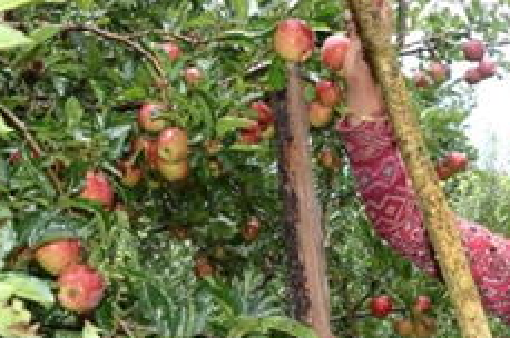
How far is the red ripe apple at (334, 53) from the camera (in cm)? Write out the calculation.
Opposite edges: (336, 33), (336, 72)
True span ~ 8.5 cm
Span in the image = 72 - 33 = 39 px
Focal length ~ 1120 px
Distance = focal length * true span / span in the image = 1120 * 8.5 / 39 = 244.1 cm
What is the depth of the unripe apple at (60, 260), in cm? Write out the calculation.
Opposite edges: (40, 267), (79, 240)
True span ~ 7.5 cm
Span in the image = sqrt((79 - 40)**2 + (267 - 240)**2) = 47 px
Distance = focal length * true span / span in the image = 1120 * 7.5 / 47 = 178.7 cm
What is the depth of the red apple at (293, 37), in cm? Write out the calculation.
Opposite edges: (294, 18), (294, 63)
True span ~ 8.9 cm
Span in the image = 63 - 18 = 45 px
Distance = focal length * true span / span in the image = 1120 * 8.9 / 45 = 221.5 cm
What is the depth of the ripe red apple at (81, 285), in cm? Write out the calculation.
Opposite edges: (81, 263), (81, 314)
True span ~ 8.1 cm
Span in the image = 314 - 263 = 51 px
Distance = focal length * true span / span in the image = 1120 * 8.1 / 51 = 177.9 cm
